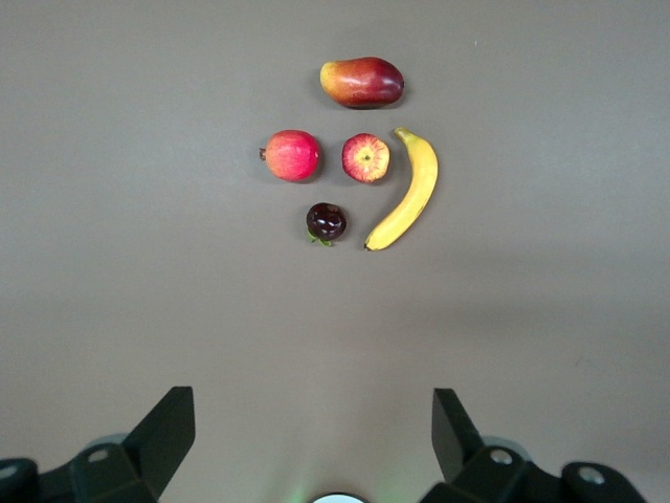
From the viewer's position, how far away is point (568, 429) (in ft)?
2.22

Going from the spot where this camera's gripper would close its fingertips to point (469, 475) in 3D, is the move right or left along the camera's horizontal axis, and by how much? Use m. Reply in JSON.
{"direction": "right", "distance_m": 0.042}

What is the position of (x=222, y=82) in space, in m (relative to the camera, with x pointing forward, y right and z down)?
(0.635, -0.182, -0.273)

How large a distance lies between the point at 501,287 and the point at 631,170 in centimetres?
26.0

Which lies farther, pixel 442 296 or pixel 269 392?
pixel 269 392

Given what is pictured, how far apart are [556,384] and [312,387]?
0.41 metres

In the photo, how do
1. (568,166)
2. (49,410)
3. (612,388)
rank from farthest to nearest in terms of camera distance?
(49,410) → (612,388) → (568,166)

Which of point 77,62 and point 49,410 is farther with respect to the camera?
point 49,410

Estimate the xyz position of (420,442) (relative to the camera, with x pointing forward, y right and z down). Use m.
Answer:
(0.701, 0.142, 0.324)

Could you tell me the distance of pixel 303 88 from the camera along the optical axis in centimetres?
62.9

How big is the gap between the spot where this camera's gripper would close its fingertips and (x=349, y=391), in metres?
0.56

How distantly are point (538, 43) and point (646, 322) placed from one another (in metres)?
0.47

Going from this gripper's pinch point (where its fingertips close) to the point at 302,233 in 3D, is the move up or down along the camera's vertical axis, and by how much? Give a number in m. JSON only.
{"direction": "up", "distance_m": 0.099}

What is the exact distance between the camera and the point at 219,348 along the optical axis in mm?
702

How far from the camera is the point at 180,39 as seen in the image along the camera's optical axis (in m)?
0.63

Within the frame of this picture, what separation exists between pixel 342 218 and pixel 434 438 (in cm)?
48.0

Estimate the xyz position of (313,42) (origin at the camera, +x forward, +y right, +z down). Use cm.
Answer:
(61.7, -3.8, -32.6)

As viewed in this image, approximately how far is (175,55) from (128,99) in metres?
0.10

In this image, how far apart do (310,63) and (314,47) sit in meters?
0.02

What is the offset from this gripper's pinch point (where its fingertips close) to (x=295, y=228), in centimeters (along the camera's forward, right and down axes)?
(49.8, -5.9, -10.6)

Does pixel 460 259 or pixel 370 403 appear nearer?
pixel 460 259

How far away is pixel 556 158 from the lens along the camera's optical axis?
617mm

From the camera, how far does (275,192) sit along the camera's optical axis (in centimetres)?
65.6

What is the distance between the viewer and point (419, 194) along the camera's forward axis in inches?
23.74

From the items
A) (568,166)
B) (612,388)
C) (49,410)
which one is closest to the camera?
(568,166)

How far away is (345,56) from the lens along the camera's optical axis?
2.024 feet

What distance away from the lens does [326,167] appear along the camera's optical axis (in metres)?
0.65
